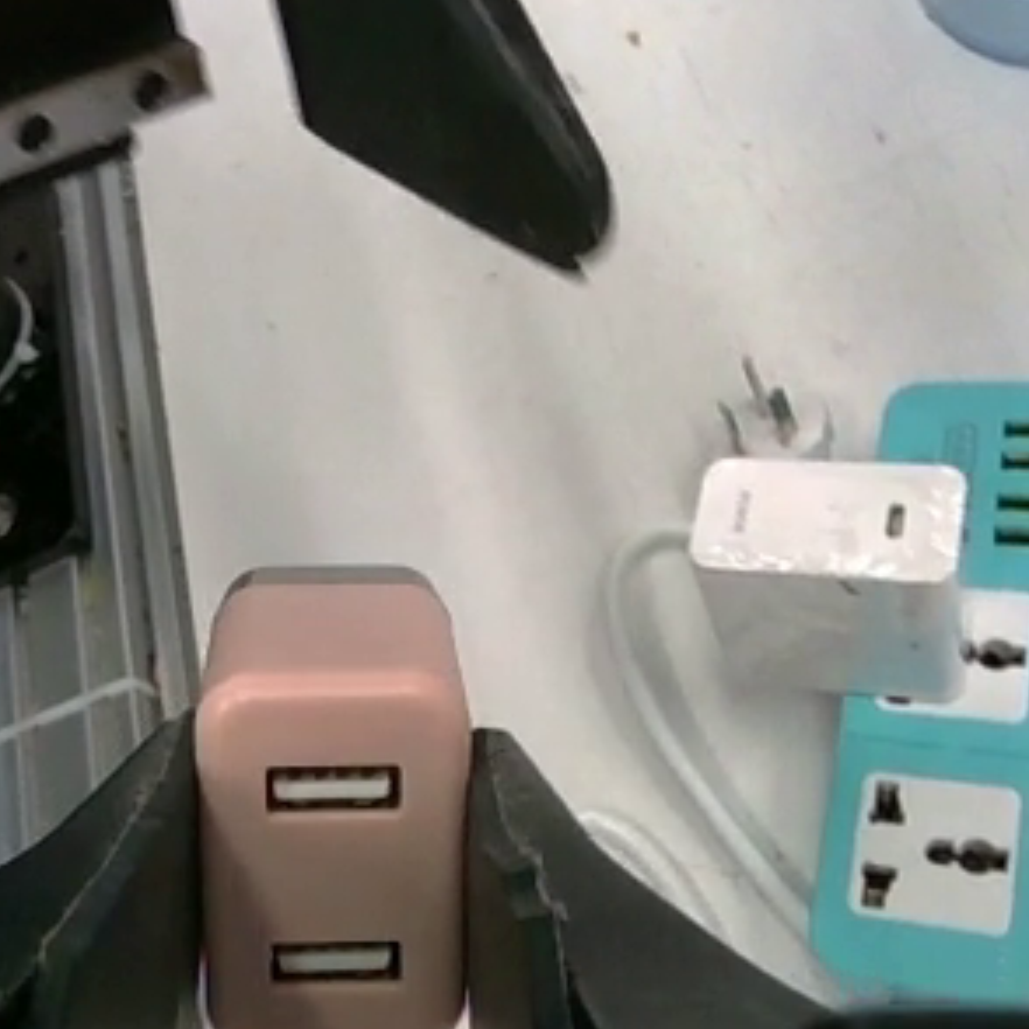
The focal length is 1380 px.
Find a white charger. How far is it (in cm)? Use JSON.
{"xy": [831, 579], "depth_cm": 28.3}
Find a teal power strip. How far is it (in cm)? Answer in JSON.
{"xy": [953, 796], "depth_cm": 30.6}
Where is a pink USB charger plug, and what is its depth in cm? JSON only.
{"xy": [334, 866], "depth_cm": 12.8}
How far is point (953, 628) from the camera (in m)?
0.294
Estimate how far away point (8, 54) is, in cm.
20.6
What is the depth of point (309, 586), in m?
0.152
